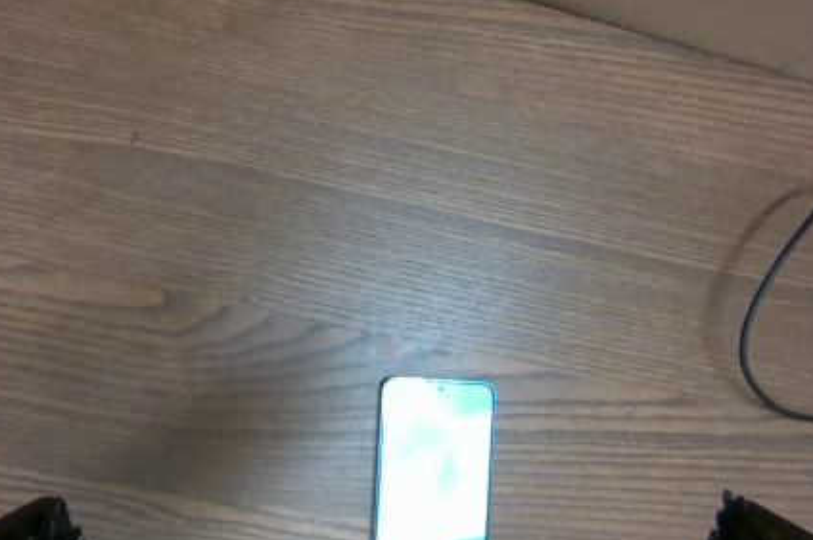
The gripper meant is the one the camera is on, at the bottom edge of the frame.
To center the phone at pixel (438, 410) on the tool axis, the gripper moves 2 inches right and 6 inches down.
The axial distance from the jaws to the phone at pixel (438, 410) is 10 inches.
